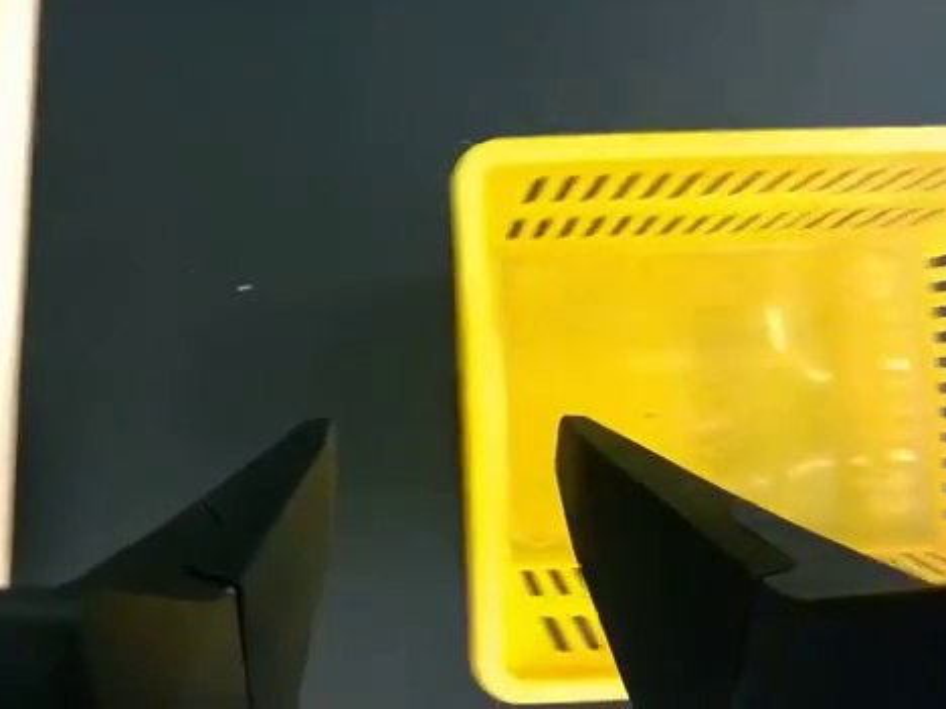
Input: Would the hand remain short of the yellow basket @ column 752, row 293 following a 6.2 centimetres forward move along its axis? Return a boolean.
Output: True
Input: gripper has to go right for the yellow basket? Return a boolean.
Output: True
